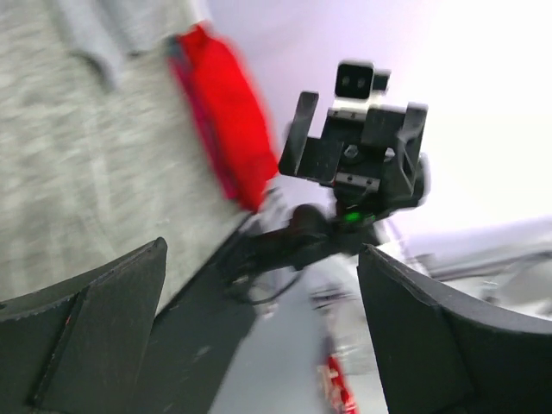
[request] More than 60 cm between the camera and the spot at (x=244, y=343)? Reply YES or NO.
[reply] NO
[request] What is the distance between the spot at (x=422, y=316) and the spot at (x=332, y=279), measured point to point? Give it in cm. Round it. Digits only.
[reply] 48
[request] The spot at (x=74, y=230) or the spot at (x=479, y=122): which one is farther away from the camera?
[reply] spot at (x=479, y=122)
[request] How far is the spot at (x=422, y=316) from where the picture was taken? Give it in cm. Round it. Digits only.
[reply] 8
